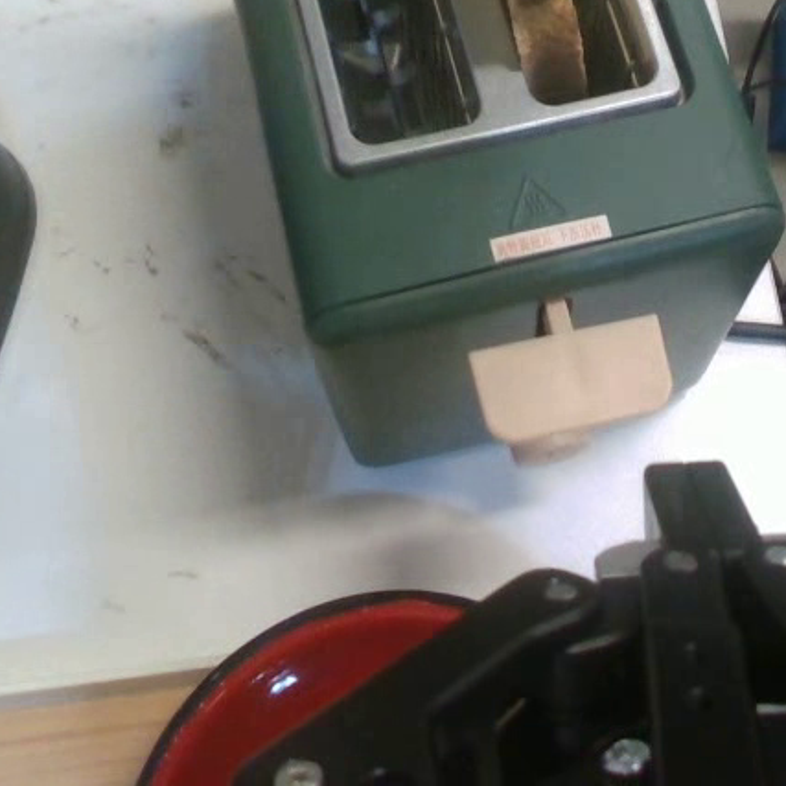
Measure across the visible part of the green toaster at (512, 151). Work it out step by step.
True span ≈ 12.2 cm
Opposite edges: (280, 201), (739, 103)
Apparent span = √((739 - 280)² + (201 - 103)²) = 469 px
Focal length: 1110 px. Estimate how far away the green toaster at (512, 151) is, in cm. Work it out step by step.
Distance from the camera = focal length × true span / apparent span = 1110 × 12.2 / 469 = 28.9 cm
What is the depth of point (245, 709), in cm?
33.7
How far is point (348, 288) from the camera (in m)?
0.274
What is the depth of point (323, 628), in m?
0.338
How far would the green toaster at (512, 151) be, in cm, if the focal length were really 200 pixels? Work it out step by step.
Distance from the camera = focal length × true span / apparent span = 200 × 12.2 / 469 = 5.2 cm
